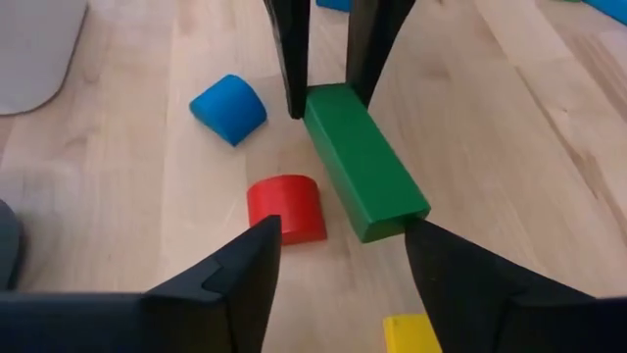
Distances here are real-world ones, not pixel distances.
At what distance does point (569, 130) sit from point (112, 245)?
0.882 ft

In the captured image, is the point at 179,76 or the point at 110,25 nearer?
the point at 179,76

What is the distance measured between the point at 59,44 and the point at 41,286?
16.3cm

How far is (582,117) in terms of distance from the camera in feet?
0.649

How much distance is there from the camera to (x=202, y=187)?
0.175m

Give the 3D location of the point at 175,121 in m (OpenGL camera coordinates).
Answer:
(-0.087, 0.036, -0.196)

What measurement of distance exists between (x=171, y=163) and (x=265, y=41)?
11.2 centimetres

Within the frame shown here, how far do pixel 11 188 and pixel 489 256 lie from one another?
232mm

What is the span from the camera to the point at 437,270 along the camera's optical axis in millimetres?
83

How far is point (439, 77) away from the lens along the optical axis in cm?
21.3

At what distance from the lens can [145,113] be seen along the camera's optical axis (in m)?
0.199

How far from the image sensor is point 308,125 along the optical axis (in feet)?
0.450

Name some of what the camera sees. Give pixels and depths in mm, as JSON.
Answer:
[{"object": "red block", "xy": [287, 208], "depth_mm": 148}, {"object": "blue block", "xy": [228, 108], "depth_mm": 178}, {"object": "yellow block", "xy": [411, 334], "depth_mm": 127}]

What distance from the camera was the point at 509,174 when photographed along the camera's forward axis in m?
0.179

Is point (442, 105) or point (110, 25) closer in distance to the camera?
point (442, 105)

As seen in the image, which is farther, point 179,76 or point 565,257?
point 179,76

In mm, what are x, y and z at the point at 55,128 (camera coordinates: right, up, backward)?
(-160, 31, -193)

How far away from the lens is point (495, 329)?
0.061 metres
